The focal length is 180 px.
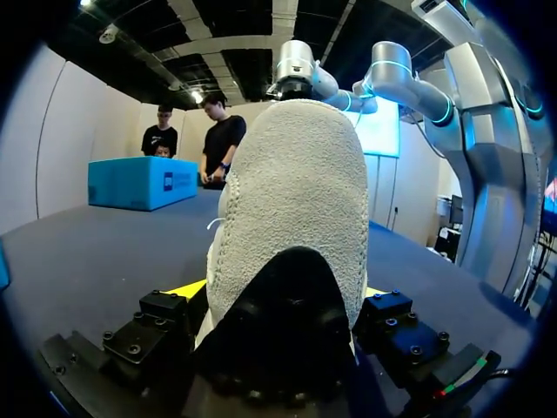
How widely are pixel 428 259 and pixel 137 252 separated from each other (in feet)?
1.507

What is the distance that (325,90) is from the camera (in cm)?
44.0

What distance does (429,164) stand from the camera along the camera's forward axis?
1943mm

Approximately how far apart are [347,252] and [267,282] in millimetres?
37

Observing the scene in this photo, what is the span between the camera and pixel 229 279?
73 mm

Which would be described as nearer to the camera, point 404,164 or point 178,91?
point 404,164

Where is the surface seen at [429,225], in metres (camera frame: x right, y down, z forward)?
(2.311, 0.191, 2.078)

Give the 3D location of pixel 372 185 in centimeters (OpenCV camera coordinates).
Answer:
(123.0, -36.3, 211.7)

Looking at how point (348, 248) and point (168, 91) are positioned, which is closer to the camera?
point (348, 248)

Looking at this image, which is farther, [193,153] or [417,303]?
[193,153]

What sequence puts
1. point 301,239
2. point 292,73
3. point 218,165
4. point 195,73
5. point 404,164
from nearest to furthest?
point 301,239 < point 292,73 < point 218,165 < point 404,164 < point 195,73

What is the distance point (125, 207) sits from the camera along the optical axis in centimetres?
38.0

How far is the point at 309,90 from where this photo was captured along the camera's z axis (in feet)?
1.017

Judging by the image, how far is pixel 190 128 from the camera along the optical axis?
2.426m

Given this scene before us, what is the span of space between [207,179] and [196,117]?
1654 millimetres

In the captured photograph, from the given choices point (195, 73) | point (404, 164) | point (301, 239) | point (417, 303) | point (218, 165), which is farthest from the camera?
point (195, 73)

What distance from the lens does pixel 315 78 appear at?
402 mm

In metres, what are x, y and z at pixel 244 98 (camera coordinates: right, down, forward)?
(-0.944, -3.381, 4.627)

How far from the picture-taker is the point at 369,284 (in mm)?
177

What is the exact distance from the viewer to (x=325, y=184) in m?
0.077

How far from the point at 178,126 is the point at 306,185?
309.0 centimetres

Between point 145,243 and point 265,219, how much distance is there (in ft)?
0.772

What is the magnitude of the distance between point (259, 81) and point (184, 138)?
10.421 ft
